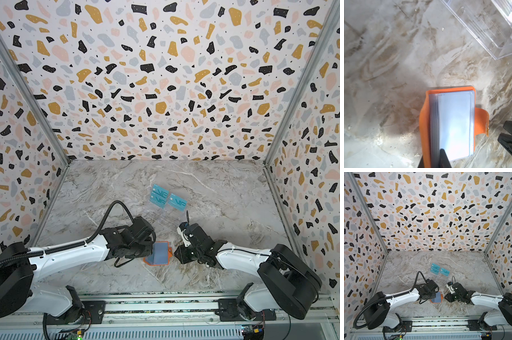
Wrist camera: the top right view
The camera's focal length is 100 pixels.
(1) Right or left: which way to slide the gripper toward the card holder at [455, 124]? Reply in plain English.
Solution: The card holder at [455, 124] lies to the gripper's right.
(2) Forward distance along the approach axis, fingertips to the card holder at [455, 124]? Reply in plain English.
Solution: The card holder at [455, 124] lies ahead of the gripper tips, along the gripper axis, by 5.4 centimeters.
